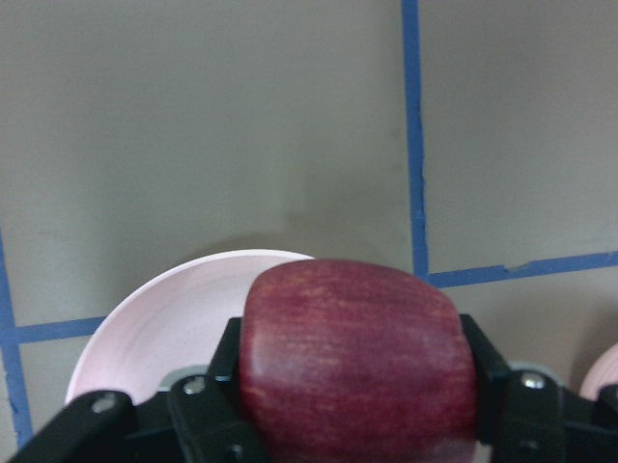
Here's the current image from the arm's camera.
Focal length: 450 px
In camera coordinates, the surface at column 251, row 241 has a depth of 26 centimetres.
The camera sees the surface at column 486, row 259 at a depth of 28 centimetres.
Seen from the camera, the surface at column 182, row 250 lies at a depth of 26 centimetres.
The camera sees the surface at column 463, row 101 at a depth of 27 centimetres.
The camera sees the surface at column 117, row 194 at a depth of 25 centimetres.
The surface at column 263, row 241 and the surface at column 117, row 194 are 9 centimetres apart.
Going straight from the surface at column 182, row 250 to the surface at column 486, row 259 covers 19 centimetres.
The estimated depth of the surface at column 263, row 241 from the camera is 27 centimetres.
